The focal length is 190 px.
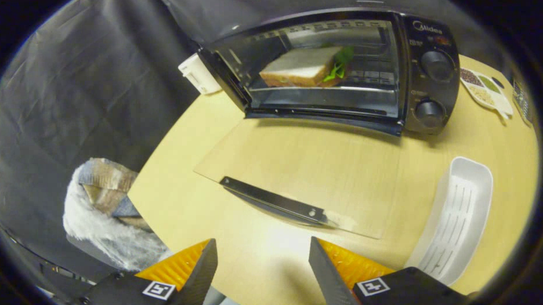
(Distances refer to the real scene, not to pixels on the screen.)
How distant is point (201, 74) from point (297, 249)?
1.928ft

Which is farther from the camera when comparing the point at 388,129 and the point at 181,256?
the point at 388,129

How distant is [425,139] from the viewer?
209mm

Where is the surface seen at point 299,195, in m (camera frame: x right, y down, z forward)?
(0.037, 0.065, 0.247)

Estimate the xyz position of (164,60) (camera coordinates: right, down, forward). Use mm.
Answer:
(-523, -546, 733)

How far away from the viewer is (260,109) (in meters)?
0.340

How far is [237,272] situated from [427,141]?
0.342m

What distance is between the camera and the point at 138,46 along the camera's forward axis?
599 millimetres

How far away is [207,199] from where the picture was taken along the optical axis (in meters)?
0.308

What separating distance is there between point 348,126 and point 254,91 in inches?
6.80

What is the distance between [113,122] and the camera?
2.180 ft

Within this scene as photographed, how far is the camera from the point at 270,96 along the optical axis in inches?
12.73

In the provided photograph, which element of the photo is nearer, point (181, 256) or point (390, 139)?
point (181, 256)

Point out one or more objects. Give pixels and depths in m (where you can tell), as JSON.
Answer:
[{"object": "toaster oven door", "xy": [296, 174], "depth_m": 0.272}, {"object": "pale wooden round table", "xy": [261, 275], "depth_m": 0.192}, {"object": "white plastic tray", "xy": [456, 218]}, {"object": "dark bar handle", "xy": [275, 200], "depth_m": 0.225}, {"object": "sandwich", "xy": [304, 70], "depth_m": 0.229}]

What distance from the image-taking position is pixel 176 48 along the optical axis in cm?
74.7

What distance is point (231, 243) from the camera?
239 mm

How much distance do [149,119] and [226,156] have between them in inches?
28.14

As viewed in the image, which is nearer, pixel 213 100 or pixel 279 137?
pixel 279 137
